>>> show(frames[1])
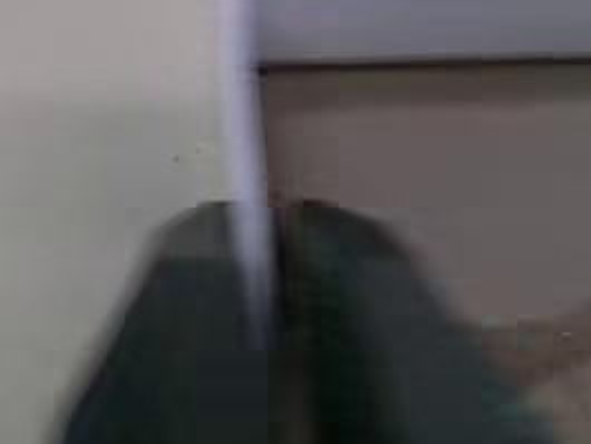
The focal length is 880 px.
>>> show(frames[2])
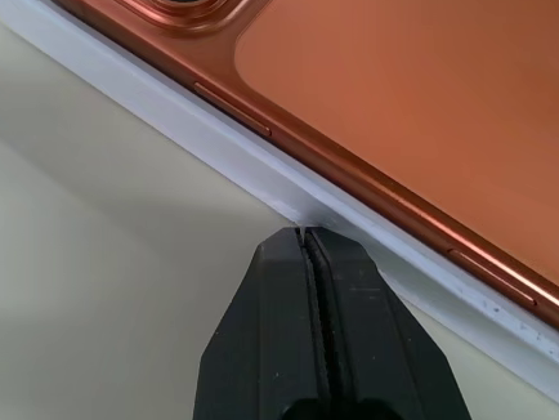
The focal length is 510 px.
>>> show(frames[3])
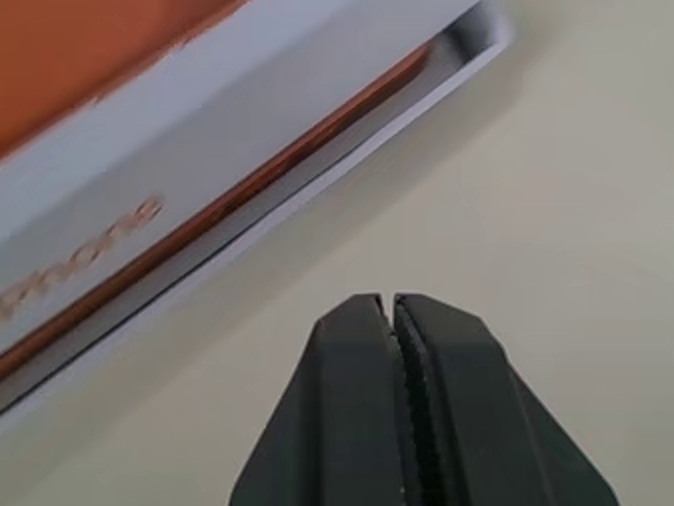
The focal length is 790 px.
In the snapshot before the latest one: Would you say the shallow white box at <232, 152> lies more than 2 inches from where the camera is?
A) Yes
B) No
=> A) Yes
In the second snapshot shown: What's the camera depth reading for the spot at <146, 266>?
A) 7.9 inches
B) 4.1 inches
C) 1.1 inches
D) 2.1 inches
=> B) 4.1 inches
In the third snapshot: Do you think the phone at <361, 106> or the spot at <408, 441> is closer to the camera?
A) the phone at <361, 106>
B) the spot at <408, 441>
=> B) the spot at <408, 441>
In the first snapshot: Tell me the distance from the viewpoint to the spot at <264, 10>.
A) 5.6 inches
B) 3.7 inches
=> B) 3.7 inches
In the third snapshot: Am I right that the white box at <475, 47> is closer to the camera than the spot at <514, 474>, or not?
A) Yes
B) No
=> B) No
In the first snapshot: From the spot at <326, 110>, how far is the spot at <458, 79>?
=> 0.7 inches
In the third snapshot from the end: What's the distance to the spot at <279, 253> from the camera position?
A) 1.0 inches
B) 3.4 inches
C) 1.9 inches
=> B) 3.4 inches
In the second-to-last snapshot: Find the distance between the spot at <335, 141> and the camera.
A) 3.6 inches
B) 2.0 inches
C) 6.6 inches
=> A) 3.6 inches
